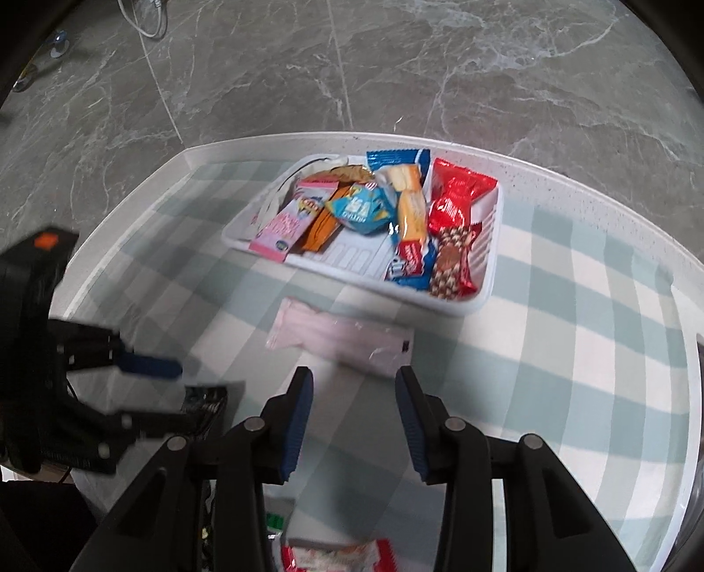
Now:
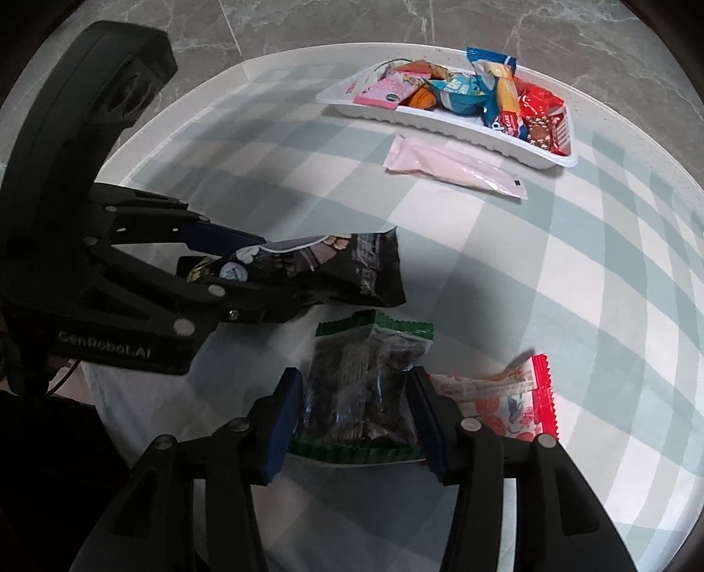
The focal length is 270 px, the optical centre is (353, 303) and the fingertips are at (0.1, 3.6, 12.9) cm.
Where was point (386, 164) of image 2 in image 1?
[269, 343]
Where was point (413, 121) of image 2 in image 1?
[306, 268]
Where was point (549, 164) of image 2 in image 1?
[451, 311]
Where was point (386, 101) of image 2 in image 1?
[276, 250]
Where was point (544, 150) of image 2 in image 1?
[446, 294]
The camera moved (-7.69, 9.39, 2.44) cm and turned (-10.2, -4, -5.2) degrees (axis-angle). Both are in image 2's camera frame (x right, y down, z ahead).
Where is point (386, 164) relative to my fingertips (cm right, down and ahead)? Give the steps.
In image 1: (269, 343)
Lens distortion: too large to triangulate
Depth ≈ 18.1 cm
Right of the camera ≈ 2.5 cm
Down from the camera ≈ -10.4 cm
Offset = (right, down, depth) - fingertips = (2.5, -10.4, 18.1) - (0.1, 3.6, 12.9) = (2.4, -14.0, 5.2) cm
Between the fingers? no
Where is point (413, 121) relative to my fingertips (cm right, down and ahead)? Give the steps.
In image 1: (306, 268)
Lens distortion: too large to triangulate
Depth ≈ 21.0 cm
Right of the camera ≈ 5.8 cm
Down from the camera ≈ -17.4 cm
Offset = (right, down, depth) - fingertips = (5.8, -17.4, 21.0) - (0.1, 3.6, 12.9) = (5.7, -21.0, 8.1) cm
Between the fingers? no
